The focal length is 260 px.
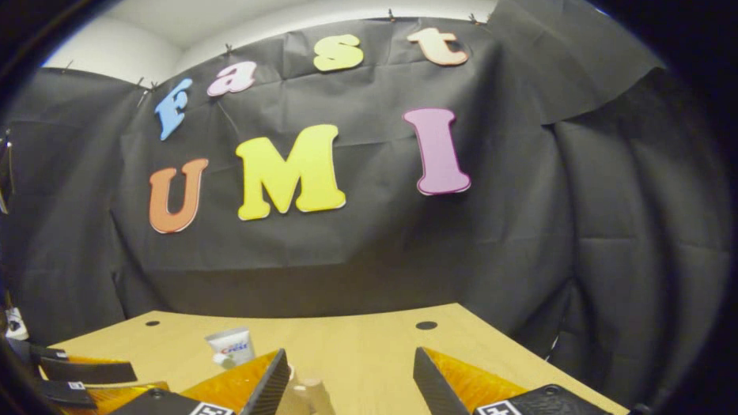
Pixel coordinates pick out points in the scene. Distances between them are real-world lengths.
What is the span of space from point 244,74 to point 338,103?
519 millimetres

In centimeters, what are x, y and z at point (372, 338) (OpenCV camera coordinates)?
(1.3, 32.6, 48.8)

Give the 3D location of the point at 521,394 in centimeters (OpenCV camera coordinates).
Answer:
(6.3, 7.8, 5.8)

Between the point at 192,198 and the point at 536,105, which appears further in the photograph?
the point at 192,198

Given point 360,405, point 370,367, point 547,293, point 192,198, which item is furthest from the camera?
point 192,198

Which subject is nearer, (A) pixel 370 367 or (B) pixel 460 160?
(A) pixel 370 367

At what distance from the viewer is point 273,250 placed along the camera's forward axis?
71.1 centimetres

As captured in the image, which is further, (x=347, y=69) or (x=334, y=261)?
(x=347, y=69)

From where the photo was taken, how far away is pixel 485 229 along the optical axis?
65.8cm

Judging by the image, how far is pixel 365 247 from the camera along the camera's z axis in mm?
689

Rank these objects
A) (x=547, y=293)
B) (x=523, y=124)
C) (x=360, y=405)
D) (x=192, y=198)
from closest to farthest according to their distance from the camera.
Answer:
(x=360, y=405)
(x=547, y=293)
(x=523, y=124)
(x=192, y=198)

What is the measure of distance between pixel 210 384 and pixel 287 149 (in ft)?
2.65

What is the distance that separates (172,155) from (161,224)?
1.133ft

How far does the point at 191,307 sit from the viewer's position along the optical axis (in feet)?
2.15

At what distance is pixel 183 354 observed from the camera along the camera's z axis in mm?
351

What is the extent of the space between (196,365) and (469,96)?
108.3cm

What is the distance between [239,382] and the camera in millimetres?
79

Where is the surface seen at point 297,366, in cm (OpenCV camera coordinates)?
(-12.9, 32.9, 36.6)

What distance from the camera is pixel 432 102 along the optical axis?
2.398ft

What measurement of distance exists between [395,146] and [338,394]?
2.276 ft

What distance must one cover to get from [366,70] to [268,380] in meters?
1.00

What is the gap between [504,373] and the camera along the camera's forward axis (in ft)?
0.89

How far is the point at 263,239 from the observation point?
2.373 ft
